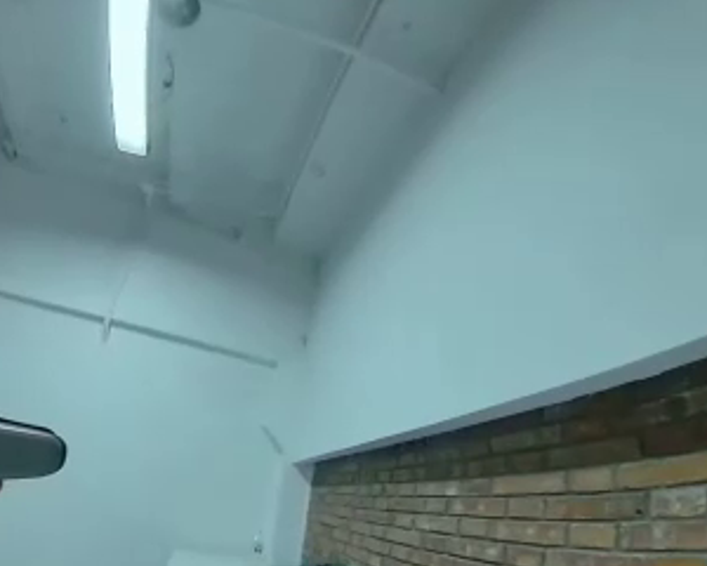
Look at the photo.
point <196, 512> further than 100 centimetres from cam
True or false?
true
